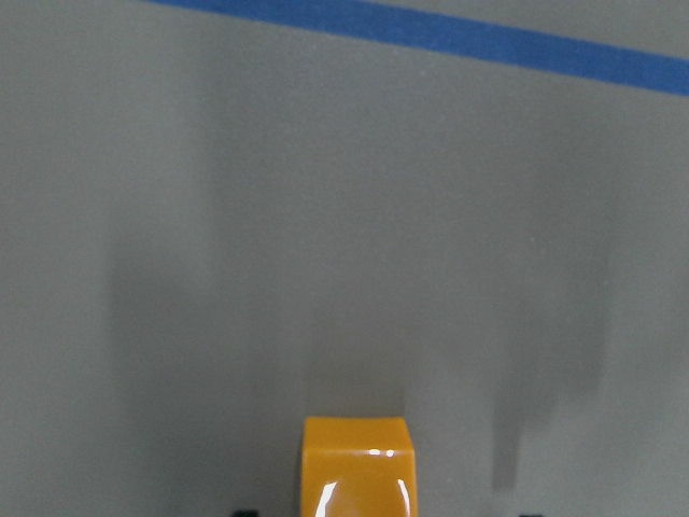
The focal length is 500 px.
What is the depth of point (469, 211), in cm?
14.8
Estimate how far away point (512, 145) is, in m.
0.145
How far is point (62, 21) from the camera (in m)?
0.133
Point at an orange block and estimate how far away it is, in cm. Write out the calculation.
Location: (357, 460)
Edge pixels: (301, 466), (415, 466)
Size in the image = 415 - 301 = 114 px
Actual size ≈ 3.1 cm
Depth = focal length · actual size / size in the image = 500 · 3.1 / 114 = 13.6 cm
